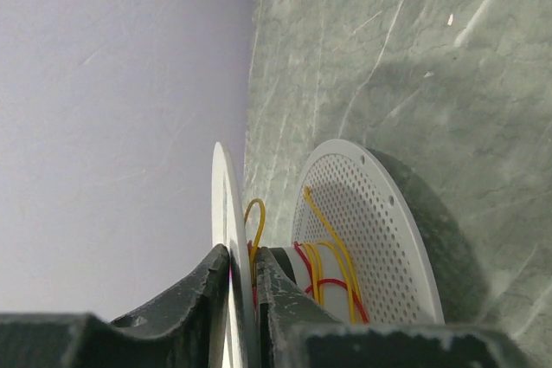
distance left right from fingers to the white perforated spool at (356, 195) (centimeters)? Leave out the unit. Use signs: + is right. 5.7
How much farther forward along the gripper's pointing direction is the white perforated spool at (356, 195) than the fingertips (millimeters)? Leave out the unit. 47
